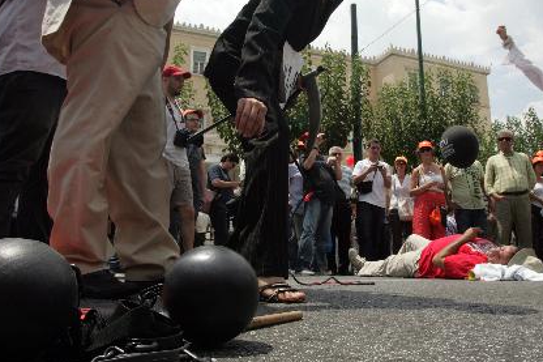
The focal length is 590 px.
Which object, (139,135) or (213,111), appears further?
(213,111)

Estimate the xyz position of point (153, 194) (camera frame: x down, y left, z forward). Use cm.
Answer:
(6, 53, 271)

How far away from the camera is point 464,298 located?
3.11 m

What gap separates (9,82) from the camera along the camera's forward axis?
3010 mm

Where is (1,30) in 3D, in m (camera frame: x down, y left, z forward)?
(-0.76, 1.36, 3.08)

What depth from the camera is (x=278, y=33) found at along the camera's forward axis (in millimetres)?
2851

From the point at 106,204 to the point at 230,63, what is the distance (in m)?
1.07

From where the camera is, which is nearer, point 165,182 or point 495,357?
point 495,357

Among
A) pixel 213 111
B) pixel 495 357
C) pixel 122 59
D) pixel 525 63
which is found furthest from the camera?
pixel 213 111

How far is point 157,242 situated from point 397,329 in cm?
118

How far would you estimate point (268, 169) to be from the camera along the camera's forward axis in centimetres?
279

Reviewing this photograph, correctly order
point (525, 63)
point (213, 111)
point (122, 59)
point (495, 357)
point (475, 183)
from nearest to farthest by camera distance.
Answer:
1. point (495, 357)
2. point (122, 59)
3. point (525, 63)
4. point (475, 183)
5. point (213, 111)

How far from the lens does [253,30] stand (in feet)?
9.29

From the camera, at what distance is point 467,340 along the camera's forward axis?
69.1 inches

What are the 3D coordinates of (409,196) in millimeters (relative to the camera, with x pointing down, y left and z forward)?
(240, -2108, 8899)

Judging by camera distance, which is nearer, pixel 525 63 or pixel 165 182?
pixel 165 182

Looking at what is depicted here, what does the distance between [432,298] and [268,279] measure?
3.10 ft

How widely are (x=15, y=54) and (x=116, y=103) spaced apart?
3.17 feet

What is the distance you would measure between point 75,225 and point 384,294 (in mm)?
1859

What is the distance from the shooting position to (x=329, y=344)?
174 centimetres

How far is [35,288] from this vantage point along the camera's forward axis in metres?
1.42

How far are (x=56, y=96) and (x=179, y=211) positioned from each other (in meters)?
3.09

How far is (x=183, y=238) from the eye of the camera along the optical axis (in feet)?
20.2
